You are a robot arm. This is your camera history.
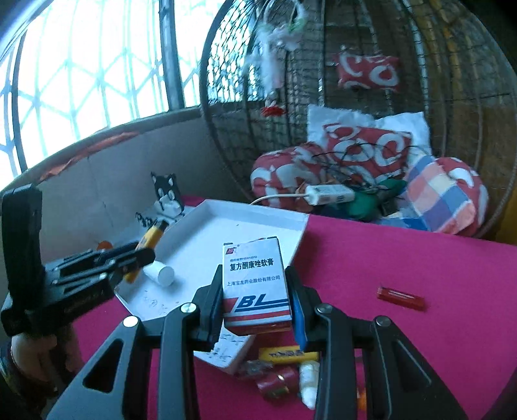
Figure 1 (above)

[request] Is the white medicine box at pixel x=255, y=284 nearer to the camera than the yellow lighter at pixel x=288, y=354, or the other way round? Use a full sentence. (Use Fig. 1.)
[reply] Between the yellow lighter at pixel x=288, y=354 and the white medicine box at pixel x=255, y=284, the lens is nearest to the white medicine box.
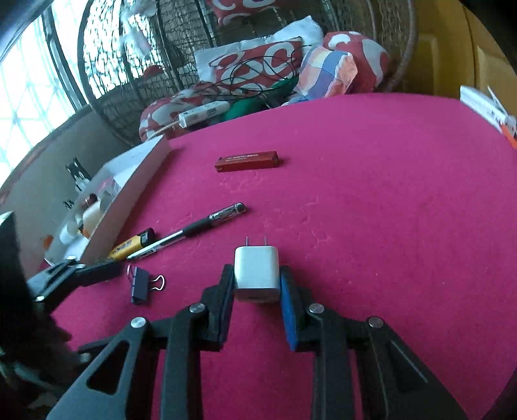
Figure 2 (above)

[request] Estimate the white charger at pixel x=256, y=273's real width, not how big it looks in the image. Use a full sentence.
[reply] A grasp on the white charger at pixel x=256, y=273 requires a jaw opening of about 26 millimeters.
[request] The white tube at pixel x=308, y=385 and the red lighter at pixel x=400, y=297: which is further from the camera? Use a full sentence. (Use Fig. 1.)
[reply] Of the white tube at pixel x=308, y=385 and the red lighter at pixel x=400, y=297, the camera is farther from the red lighter.
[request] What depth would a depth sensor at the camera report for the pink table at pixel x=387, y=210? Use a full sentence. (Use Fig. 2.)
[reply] In camera coordinates, the pink table at pixel x=387, y=210 has a depth of 131 millimeters.
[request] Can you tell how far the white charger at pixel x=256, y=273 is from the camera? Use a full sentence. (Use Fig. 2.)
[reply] The z-distance from the camera to the white charger at pixel x=256, y=273 is 108 millimeters.
